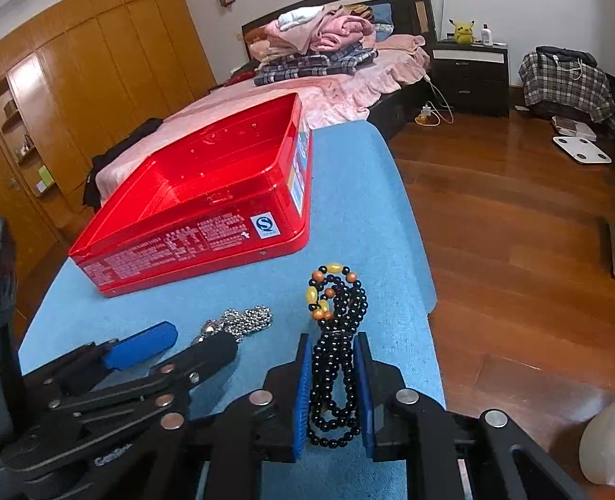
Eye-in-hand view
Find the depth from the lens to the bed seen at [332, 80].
105 cm

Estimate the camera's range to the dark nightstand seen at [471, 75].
132 cm

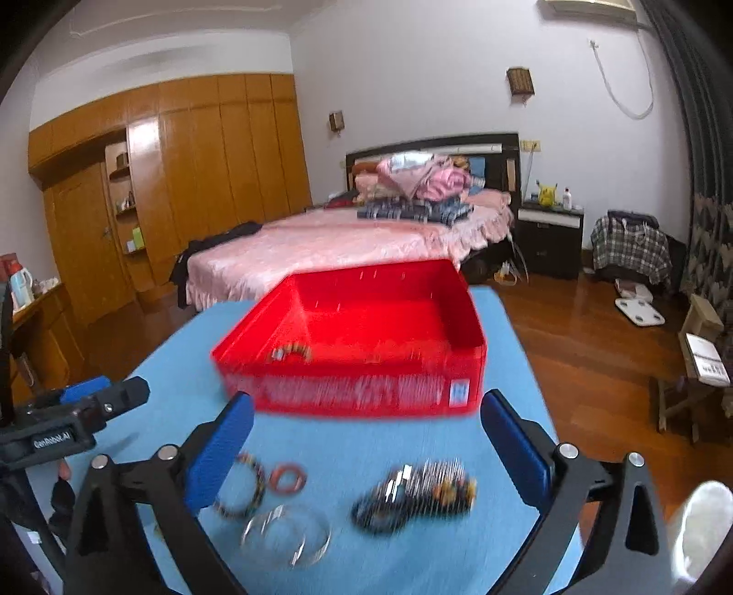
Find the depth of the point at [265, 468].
19 cm

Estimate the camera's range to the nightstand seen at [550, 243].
152 cm

